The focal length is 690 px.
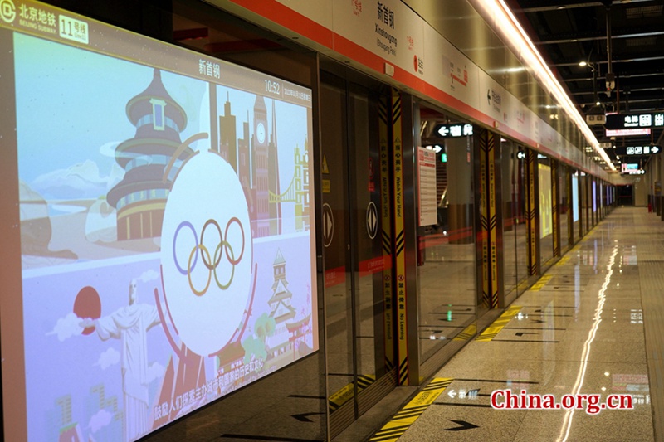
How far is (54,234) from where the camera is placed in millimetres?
1842

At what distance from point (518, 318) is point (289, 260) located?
5094 mm

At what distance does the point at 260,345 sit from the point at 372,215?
6.67 ft

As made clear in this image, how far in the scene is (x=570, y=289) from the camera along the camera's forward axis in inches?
394

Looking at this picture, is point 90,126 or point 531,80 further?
point 531,80

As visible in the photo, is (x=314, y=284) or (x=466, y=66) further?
(x=466, y=66)

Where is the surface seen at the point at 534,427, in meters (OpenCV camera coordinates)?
(1.17, 1.20, 4.02)

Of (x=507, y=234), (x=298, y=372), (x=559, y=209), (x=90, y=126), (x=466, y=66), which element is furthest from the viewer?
(x=559, y=209)

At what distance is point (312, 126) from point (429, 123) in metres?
2.59

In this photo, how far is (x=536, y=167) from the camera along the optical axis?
11695 millimetres

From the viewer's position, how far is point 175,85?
2.42m

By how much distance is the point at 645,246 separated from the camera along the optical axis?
57.3ft

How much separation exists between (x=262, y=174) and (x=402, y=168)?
218 centimetres

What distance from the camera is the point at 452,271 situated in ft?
26.3

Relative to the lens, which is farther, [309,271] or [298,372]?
[298,372]

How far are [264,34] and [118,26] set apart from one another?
1.00 meters

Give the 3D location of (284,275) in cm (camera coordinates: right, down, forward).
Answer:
(-22, 25, 319)

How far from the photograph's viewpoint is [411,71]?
4.88 m

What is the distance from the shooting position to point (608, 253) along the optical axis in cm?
1583

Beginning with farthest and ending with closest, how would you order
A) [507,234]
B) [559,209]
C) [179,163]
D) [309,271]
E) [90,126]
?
[559,209] → [507,234] → [309,271] → [179,163] → [90,126]

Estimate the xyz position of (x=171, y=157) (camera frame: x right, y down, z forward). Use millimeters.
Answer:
(-548, -218, 2373)

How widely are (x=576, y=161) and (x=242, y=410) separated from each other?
699 inches

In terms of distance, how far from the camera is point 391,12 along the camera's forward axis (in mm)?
4434
